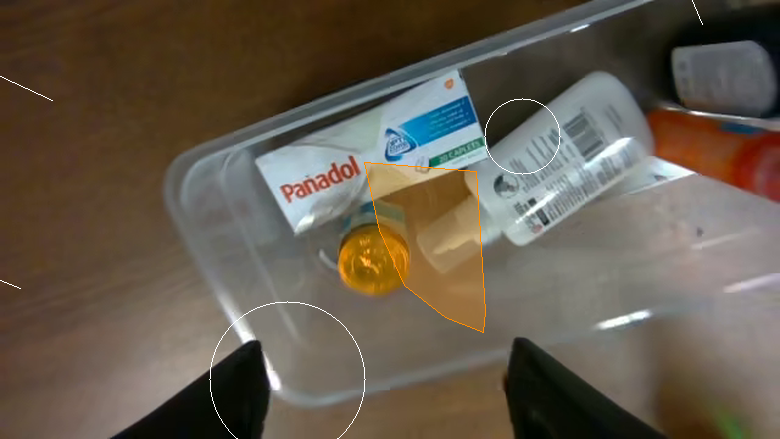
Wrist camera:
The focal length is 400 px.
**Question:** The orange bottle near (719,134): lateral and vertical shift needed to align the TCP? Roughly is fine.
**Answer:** Slide 6 inches right and 1 inch up.

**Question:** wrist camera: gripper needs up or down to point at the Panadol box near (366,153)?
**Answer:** Head up to aim at the Panadol box near (366,153).

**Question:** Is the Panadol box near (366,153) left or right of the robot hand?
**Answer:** left

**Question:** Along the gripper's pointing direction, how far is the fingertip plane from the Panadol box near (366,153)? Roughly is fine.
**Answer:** 5 inches from the fingertips.

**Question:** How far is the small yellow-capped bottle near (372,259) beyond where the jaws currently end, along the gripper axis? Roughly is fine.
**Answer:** Estimated 4 inches.

